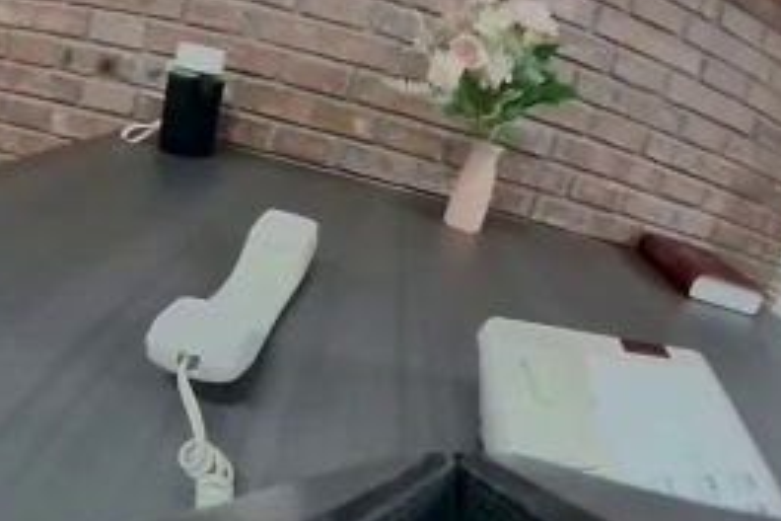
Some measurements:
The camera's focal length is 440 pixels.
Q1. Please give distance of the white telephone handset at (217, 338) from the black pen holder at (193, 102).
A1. 495 mm

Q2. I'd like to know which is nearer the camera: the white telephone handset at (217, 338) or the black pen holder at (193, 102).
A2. The white telephone handset

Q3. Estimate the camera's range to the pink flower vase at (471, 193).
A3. 633 mm

